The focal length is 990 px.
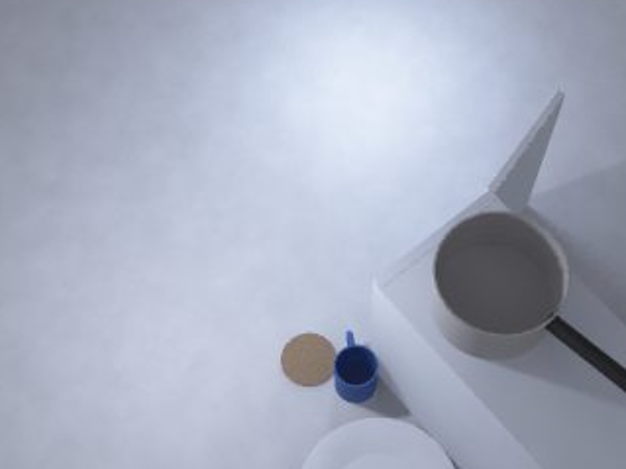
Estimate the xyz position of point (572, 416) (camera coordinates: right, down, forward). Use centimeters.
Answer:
(32.5, 22.9, 121.4)

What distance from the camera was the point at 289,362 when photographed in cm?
161.5

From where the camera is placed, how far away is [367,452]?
5.063 feet

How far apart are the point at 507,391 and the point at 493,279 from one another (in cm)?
15.3

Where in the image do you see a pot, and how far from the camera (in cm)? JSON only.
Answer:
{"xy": [513, 295], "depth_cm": 128.5}

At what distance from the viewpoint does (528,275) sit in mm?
1296

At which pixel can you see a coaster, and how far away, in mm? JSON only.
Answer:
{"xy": [309, 360], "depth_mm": 1616}

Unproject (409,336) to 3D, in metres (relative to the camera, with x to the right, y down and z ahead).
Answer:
(0.129, 0.137, 1.318)

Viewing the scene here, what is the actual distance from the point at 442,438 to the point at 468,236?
1.266 ft

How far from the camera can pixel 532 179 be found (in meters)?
1.62

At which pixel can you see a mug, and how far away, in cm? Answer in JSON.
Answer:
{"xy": [356, 371], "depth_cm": 160.4}

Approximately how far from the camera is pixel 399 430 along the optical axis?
1.54 meters

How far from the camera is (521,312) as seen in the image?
50.14 inches

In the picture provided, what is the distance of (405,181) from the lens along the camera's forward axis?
5.775 feet

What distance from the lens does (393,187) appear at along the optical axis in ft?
5.76
